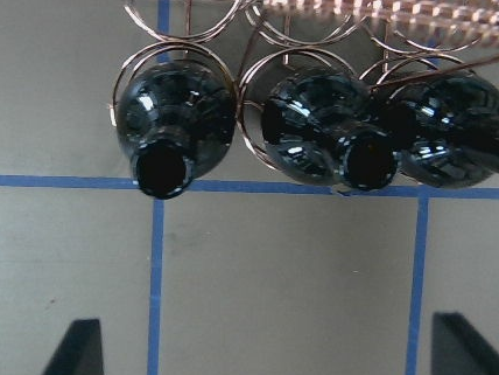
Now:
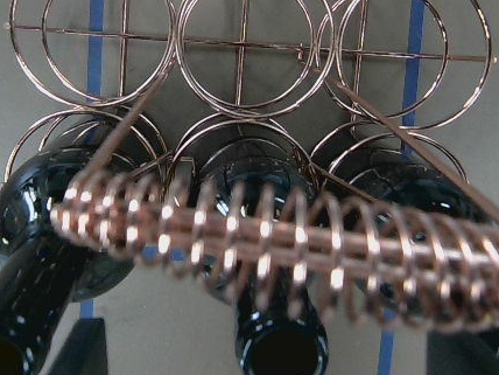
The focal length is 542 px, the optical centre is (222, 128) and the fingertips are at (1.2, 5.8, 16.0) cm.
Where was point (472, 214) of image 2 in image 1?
[497, 108]
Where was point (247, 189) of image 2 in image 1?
[315, 88]
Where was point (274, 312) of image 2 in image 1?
[358, 130]
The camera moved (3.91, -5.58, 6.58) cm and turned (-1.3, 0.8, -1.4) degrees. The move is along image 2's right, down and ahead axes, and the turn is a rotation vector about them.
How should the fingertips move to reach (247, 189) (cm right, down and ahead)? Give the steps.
In image 1: (315, 88)
Lens distortion: small
Corrected for the turn = (315, 88) rotated by (1.3, -0.8, 1.4) degrees = (308, 78)
Shift in y = 78 - 189 = -111 px
Pixels from centre = 78 - 128 = -50 px
Depth = (focal length * move down - pixels from centre * move ahead) / shift = (542 * (-5.58) - (-50) * 6.58) / (-111) = (-3024.36 - (-329)) / (-111) = -2695.36 / (-111) = 24.3 cm
Right of the camera = (x - centre x) * depth / focal length = (247 - 222) * 24.3 / 542 = 1.1 cm
Down from the camera = (y - centre y) * depth / focal length = (189 - 128) * 24.3 / 542 = 2.7 cm
From the fingertips = (right, down, depth) - fingertips = (1.1, 2.7, 24.3) - (1.2, 5.8, 16.0) = (-0.1, -3.1, 8.3) cm
Between the fingers? no
